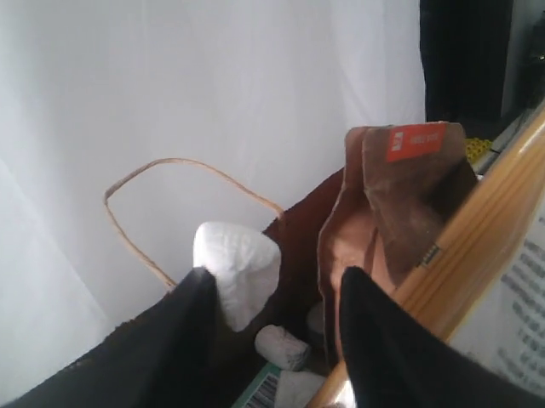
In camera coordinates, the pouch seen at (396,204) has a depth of 0.188 m.
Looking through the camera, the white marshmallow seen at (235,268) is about 0.108 m away.
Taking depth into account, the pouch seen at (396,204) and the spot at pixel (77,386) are 0.152 m apart.
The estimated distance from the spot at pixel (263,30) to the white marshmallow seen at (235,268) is 0.497 m.
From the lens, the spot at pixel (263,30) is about 0.552 m away.
